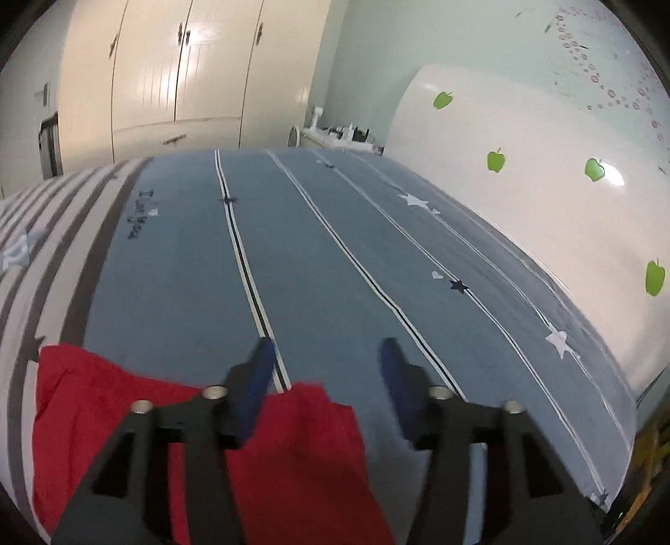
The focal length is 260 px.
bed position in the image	[315, 261]
